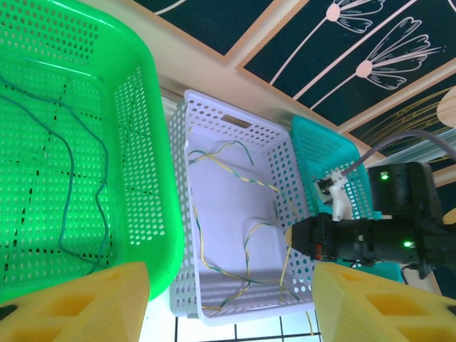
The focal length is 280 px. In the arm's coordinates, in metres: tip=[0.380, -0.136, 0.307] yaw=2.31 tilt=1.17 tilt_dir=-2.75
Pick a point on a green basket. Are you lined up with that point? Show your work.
Green basket: pixel (67, 53)
Spot straight below the gripper: (49, 327)
Error right in the picture ≈ -0.091 m (measured parallel to the ground, though from here the point appears right of the landing spot)
Error up in the picture ≈ 0.336 m
Picture right, in the arm's axes = (cos(yaw), sin(yaw)) = (cos(2.31), sin(2.31)) = (-0.674, 0.739)
Picture up, in the arm's axes = (-sin(yaw), cos(yaw)) = (-0.739, -0.674)
Move = error right · picture right + error up · picture up = -0.091 · (-0.674, 0.739) + 0.336 · (-0.739, -0.674) = (-0.187, -0.294) m
Target = tip + move = (0.380, -0.136) + (-0.187, -0.294) = (0.193, -0.430) m
Distance to move = √((-0.187)² + (-0.294)²) = 0.348 m
Lined up (within 0.02 m)? 0.348 ≥ 0.02, so no
